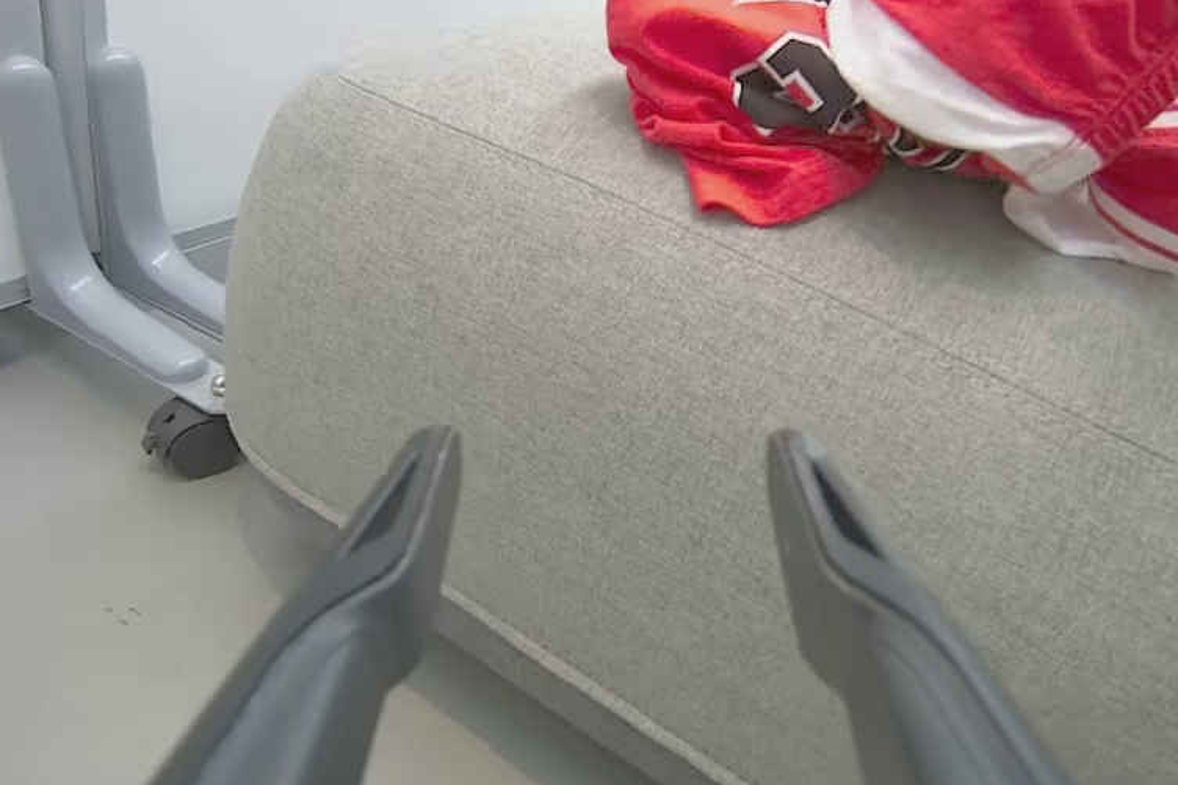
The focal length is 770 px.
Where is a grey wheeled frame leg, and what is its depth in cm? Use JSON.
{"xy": [146, 262], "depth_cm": 60.2}
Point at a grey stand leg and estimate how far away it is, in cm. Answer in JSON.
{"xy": [77, 298], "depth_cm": 55.2}
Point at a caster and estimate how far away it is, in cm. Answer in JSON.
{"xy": [188, 439], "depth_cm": 52.8}
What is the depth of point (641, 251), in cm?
28.8
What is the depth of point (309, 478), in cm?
40.1
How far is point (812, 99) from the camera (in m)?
0.278
